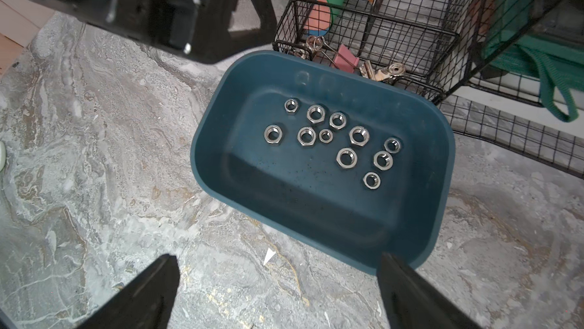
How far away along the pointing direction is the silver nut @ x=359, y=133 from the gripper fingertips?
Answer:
19.3 centimeters
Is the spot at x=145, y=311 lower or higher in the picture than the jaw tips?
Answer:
lower
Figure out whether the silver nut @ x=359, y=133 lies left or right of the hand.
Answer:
right
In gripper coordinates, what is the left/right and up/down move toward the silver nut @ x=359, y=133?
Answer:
right by 9.8 centimeters / down by 3.1 centimeters
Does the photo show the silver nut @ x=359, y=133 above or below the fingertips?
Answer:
above
